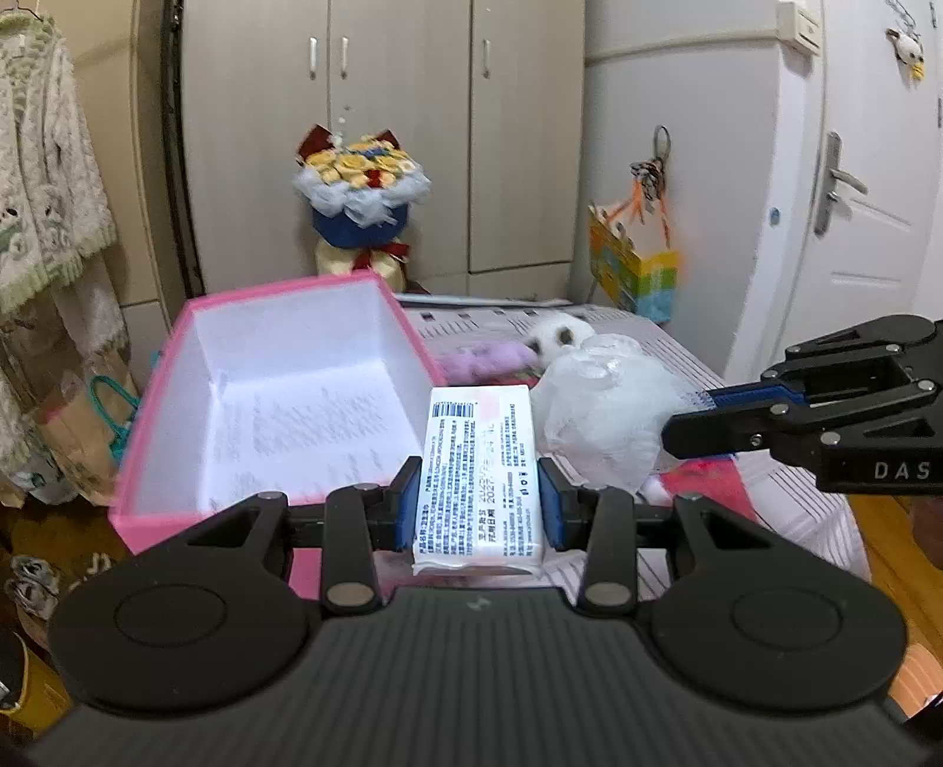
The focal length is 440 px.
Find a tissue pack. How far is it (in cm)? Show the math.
Pixel: (480, 471)
Endpoints: (420, 479), (538, 480)
Apparent span = √((538 − 420)² + (480 − 479)²) = 118 px
Actual span ≈ 3.6 cm
Distance = focal length × actual span / apparent span = 440 × 3.6 / 118 = 13.4 cm
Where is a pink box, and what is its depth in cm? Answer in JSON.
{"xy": [175, 354], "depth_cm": 31.7}
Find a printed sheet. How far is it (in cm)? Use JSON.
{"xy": [307, 425], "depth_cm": 39.4}
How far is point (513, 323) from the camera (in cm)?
61.7
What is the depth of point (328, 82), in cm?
82.7
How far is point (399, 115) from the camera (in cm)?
93.5
